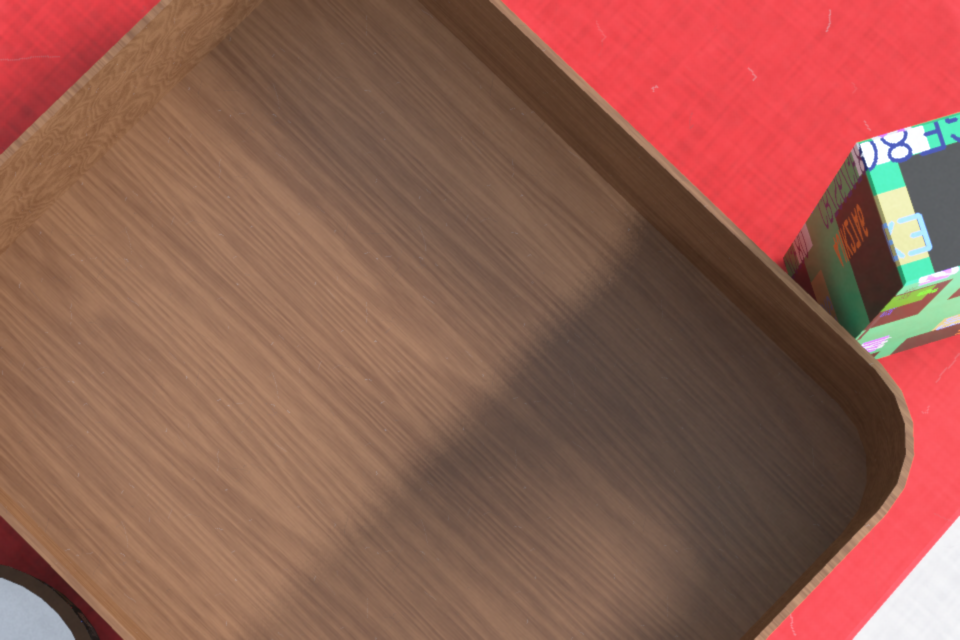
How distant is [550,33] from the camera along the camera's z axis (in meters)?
0.92

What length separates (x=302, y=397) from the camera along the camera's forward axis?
0.90m

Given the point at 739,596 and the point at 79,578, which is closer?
the point at 79,578

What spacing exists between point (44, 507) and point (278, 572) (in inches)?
3.00

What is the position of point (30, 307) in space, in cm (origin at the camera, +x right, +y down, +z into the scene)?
(-14.2, -0.4, 90.1)

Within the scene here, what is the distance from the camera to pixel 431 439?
2.937ft

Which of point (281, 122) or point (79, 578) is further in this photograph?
point (281, 122)

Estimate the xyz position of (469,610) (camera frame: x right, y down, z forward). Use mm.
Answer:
(-3, 90, 887)

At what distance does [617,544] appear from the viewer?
0.89 meters

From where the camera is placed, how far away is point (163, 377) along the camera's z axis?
897mm

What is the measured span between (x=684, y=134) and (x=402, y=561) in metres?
0.16

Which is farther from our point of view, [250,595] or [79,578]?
[250,595]

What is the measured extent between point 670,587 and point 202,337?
16.7 cm

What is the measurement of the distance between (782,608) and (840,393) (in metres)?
0.09

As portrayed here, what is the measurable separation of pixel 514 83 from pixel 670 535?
15.1 centimetres

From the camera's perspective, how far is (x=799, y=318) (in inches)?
33.30

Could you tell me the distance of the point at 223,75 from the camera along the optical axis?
0.91 meters

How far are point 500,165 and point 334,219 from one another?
5.6 cm

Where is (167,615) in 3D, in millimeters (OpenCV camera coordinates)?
(-97, 92, 886)

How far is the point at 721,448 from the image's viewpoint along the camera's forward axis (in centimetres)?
89.6

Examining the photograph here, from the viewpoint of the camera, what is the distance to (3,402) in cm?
89.6
